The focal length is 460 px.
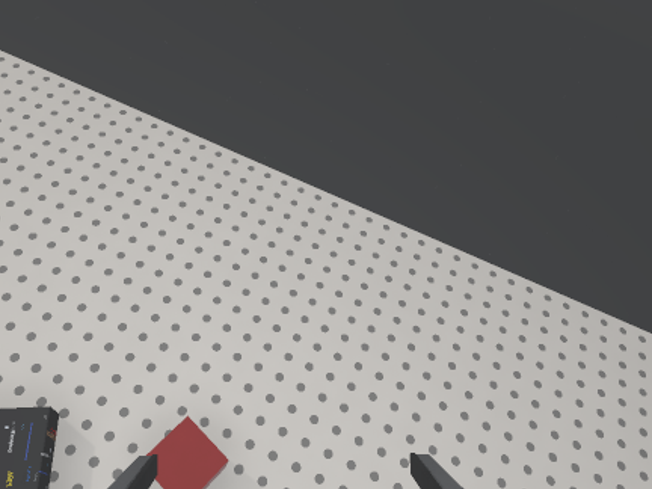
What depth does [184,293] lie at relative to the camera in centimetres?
43.5

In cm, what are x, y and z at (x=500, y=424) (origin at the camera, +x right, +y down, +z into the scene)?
(16.1, 17.0, 44.4)

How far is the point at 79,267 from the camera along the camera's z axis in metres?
0.422

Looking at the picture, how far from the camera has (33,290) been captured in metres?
0.398

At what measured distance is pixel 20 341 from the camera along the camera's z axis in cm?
37.1

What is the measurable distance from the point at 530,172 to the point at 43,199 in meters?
1.545

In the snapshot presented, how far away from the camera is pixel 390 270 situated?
509 millimetres

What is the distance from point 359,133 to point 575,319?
1.125 m

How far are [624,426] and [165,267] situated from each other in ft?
1.563

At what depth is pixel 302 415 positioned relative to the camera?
40.1 centimetres

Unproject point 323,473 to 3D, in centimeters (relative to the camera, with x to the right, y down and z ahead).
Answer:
(-0.3, 19.3, 37.9)

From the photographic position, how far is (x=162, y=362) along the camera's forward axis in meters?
0.394

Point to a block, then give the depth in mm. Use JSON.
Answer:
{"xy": [187, 462], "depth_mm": 317}

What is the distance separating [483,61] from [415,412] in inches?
72.04

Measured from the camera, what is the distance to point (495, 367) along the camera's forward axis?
0.476 metres
